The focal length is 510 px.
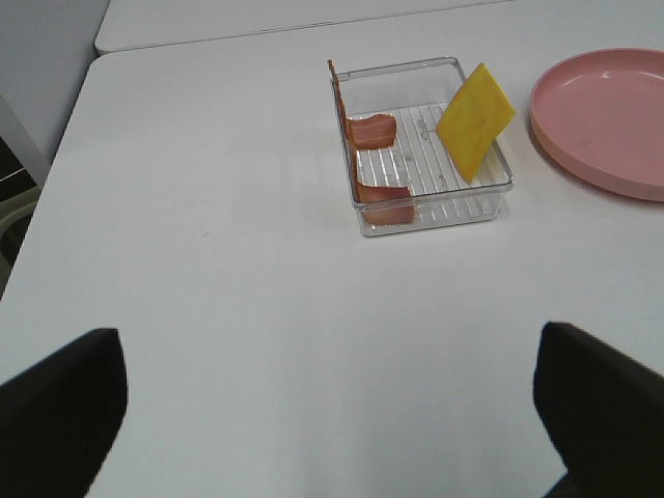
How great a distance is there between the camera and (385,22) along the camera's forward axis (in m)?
0.687

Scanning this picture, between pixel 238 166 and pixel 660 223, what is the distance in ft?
1.283

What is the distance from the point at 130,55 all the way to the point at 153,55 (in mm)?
32

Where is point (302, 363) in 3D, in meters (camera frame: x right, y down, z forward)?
(-0.021, 0.103, 0.384)

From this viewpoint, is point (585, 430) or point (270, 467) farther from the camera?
point (270, 467)

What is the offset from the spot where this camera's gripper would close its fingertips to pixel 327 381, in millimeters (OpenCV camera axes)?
(-2, 81, 252)

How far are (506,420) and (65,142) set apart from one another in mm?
527

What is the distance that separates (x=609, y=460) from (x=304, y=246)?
0.369 metres

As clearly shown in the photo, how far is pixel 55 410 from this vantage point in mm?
92

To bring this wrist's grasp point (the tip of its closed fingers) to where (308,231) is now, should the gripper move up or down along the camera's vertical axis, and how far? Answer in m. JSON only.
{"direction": "up", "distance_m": 0.026}

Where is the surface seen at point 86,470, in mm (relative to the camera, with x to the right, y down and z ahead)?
(-48, 49, 103)

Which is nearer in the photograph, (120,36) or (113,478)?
(113,478)

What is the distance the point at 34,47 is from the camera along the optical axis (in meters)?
0.576

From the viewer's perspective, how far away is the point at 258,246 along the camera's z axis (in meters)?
0.460

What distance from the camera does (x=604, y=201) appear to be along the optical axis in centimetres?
45.9

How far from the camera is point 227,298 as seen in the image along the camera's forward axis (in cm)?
42.7

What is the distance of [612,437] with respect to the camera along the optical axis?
0.306 feet

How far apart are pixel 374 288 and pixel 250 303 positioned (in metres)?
0.102

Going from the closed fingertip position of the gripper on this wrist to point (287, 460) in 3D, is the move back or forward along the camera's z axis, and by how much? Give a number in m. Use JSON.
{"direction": "forward", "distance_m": 0.220}

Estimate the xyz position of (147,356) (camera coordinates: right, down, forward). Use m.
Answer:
(-0.141, 0.101, 0.399)

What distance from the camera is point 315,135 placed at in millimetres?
552

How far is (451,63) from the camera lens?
0.525 metres

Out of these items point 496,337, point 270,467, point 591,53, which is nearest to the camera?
point 270,467

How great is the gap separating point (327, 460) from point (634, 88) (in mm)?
485

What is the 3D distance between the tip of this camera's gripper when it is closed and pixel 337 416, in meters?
0.256

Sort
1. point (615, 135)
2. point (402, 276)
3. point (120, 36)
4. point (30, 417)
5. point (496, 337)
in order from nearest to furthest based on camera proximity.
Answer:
1. point (30, 417)
2. point (496, 337)
3. point (402, 276)
4. point (615, 135)
5. point (120, 36)
